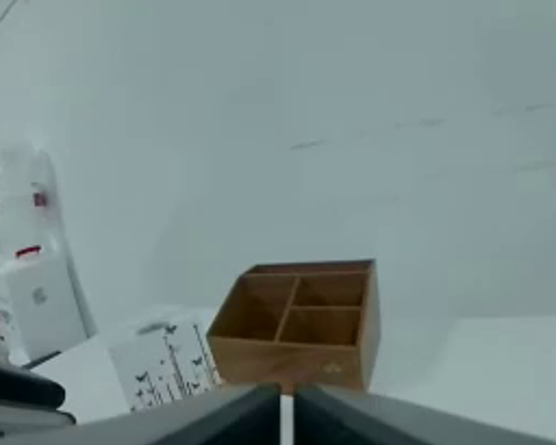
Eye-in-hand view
1. In this picture, how far from the camera is pixel 68,320 in mm? A rough figure will do. Format: JSON
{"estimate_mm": 1237}
2. Depth of pixel 554,202 from the viewer in mm? A rough figure will do. Format: JSON
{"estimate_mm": 507}
3. Seen from the camera, which is farther off, pixel 159,380 or pixel 509,135? Format: JSON
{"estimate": "pixel 509,135"}
4. How far away from the viewer does pixel 402,31 sit in mm? A rough figure will do. Format: JSON
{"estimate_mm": 570}
5. Next, the distance between pixel 550,27 and pixel 509,135. In mm, please. A rough figure will do. Format: JSON
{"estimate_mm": 225}
6. how far is pixel 68,11 from pixel 68,320 in real life
In mm, please. A rough figure will do. Format: JSON
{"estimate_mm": 1248}
